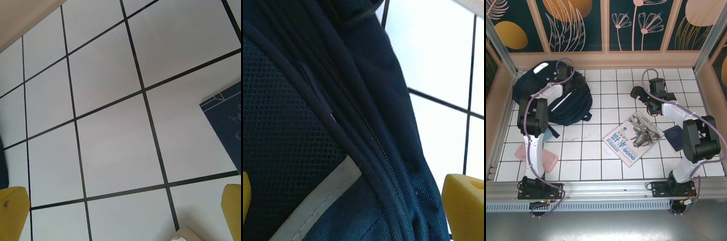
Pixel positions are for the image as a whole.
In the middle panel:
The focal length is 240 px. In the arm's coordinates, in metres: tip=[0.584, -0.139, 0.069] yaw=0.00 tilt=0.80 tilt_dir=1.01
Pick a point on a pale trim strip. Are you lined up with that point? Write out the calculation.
Pale trim strip: at (324, 195)
Going straight down, the gripper lands at: (347, 184)
Gap right in the image ≈ -0.011 m
Gap up in the image ≈ -0.003 m
Image right, in the arm's axes = (cos(yaw), sin(yaw)) = (cos(0.00), sin(0.00)) = (1.000, 0.000)
Image up, in the arm's axes = (-sin(yaw), cos(yaw)) = (0.000, 1.000)
Move = gap right × image right + gap up × image up = -0.011 × (1.000, 0.000) + (-0.003) × (0.000, 1.000) = (-0.011, -0.003) m
Target = tip + move = (0.584, -0.139) + (-0.011, -0.003) = (0.573, -0.142) m
Distance to move = √((-0.011)² + (-0.003)²) = 0.011 m
Lined up (within 0.02 m)? 0.011 < 0.02, so yes
